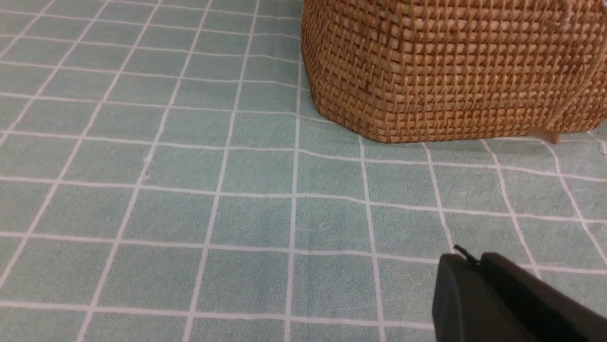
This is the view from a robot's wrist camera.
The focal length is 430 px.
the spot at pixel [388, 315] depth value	225 millimetres
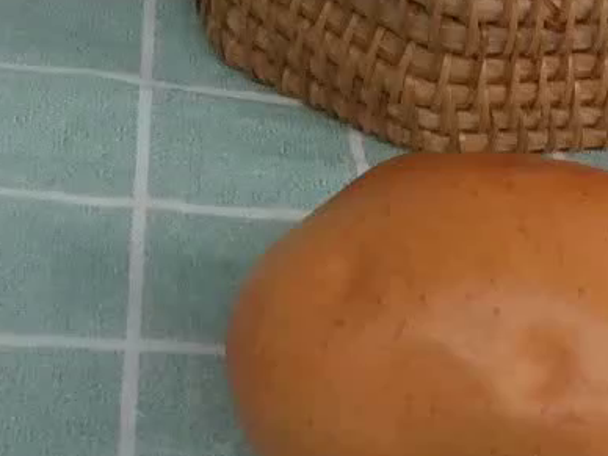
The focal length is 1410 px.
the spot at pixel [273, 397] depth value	217 millimetres
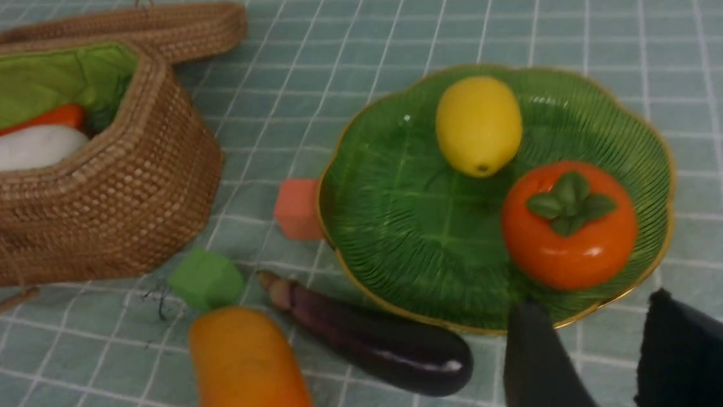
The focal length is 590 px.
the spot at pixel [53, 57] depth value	500 millimetres
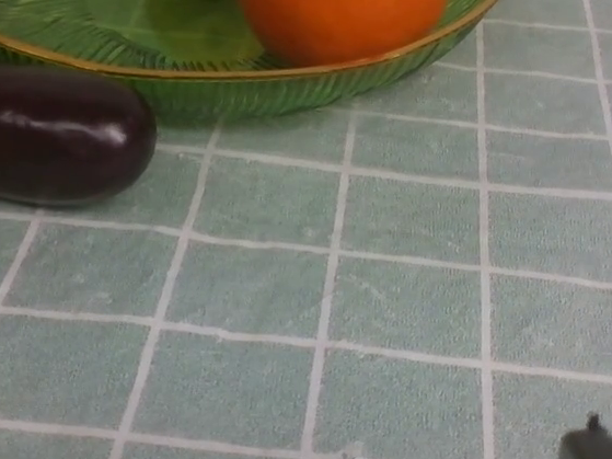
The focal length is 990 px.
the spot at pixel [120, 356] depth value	277 millimetres
